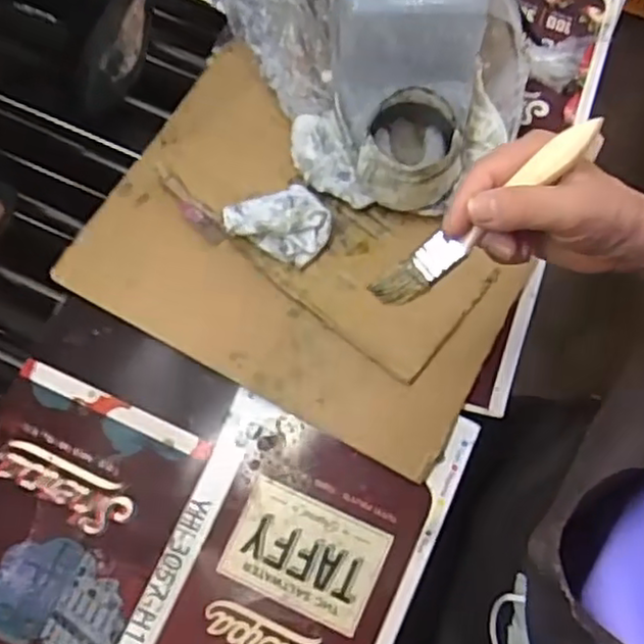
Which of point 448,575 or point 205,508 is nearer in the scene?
point 205,508

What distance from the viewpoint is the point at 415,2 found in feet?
1.508

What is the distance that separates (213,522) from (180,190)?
0.254 metres

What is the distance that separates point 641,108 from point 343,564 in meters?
1.561

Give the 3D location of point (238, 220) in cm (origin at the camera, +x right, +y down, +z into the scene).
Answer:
(-6.3, -7.6, 53.0)

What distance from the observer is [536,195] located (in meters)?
0.359

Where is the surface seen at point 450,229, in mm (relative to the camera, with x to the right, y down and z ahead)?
(69, -50, 369)

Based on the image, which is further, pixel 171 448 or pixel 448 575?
pixel 448 575

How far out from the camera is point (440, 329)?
518mm

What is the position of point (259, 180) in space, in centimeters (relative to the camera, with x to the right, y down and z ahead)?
(-4.9, -11.3, 55.8)

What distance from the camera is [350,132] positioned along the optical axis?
0.531m

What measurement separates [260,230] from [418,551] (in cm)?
25.8

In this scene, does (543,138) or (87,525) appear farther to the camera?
(87,525)

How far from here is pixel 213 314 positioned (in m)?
0.536

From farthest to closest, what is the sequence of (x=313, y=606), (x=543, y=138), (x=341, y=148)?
1. (x=341, y=148)
2. (x=313, y=606)
3. (x=543, y=138)

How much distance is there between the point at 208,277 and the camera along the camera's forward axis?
54.5 centimetres

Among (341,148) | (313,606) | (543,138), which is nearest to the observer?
(543,138)

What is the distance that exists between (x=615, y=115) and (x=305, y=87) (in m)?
1.344

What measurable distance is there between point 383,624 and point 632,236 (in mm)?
309

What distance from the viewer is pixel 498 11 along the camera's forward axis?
1.900ft

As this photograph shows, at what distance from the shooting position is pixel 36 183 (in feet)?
2.080

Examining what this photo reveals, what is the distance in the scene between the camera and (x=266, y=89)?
587 mm

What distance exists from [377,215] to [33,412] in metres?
0.299
